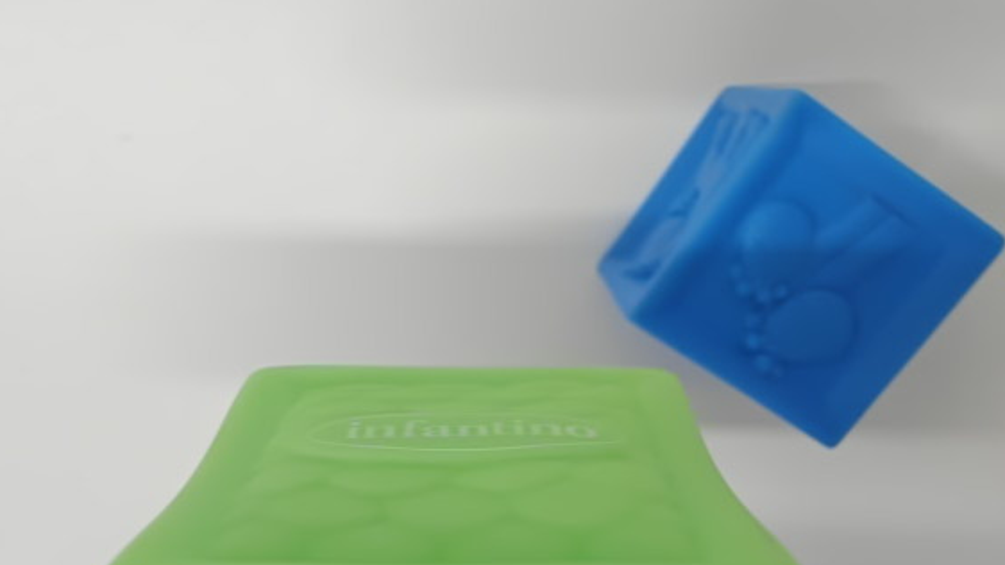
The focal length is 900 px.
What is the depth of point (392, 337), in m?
0.237
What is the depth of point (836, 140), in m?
0.175
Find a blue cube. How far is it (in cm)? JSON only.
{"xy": [791, 258], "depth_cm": 18.2}
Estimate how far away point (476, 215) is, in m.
0.228
